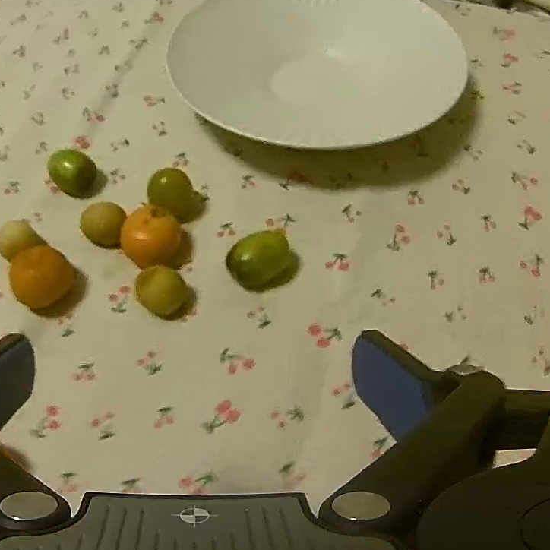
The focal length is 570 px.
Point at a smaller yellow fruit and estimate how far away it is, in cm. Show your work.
Pixel: (163, 294)
Edges: (142, 271), (180, 309)
Size in pixels = sqrt((180 - 142)**2 + (309 - 271)**2) = 54 px
Physical size ~ 2.8 cm
Distance = focal length * physical size / size in pixels = 570 * 2.8 / 54 = 29.6 cm
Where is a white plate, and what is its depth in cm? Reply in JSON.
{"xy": [298, 61], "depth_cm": 42.0}
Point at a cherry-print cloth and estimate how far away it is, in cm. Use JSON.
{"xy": [497, 239], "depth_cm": 29.6}
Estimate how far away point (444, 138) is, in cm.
35.5
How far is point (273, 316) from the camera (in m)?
0.288
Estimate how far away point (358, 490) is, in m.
0.060
